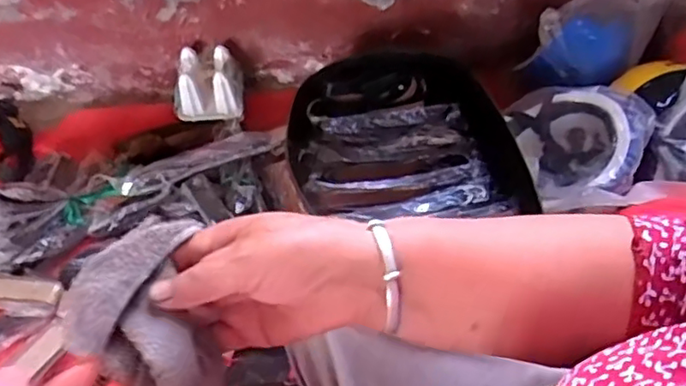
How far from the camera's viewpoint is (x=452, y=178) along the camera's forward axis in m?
1.010

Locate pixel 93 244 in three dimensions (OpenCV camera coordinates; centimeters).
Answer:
(-42.9, 9.0, 106.9)

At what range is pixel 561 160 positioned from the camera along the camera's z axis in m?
1.120

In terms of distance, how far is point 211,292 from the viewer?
13.13 inches

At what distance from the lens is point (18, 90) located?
1.354 meters

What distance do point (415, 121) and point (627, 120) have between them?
13.92 inches

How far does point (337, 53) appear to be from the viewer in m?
1.374

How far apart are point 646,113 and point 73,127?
1.099m

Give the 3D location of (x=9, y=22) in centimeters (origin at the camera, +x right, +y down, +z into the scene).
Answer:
(-65.0, -33.1, 123.4)

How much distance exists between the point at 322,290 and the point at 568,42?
0.994m

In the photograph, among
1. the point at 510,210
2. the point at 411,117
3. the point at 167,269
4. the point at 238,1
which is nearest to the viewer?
the point at 167,269

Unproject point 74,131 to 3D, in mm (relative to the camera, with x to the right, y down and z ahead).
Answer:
(-558, -126, 1300)

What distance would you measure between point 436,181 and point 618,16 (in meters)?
0.535

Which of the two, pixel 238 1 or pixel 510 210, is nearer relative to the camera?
pixel 510 210

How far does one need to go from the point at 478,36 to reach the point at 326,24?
334 millimetres

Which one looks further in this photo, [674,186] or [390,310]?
[674,186]

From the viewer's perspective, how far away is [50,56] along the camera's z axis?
1.304 meters

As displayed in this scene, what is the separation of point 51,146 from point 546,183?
0.977 metres

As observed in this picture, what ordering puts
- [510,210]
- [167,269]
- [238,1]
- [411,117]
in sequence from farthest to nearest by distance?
1. [238,1]
2. [411,117]
3. [510,210]
4. [167,269]

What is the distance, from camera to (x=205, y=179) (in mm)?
1148

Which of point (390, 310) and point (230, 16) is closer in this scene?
point (390, 310)

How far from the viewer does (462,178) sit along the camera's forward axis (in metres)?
1.011

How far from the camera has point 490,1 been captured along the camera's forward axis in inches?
50.97
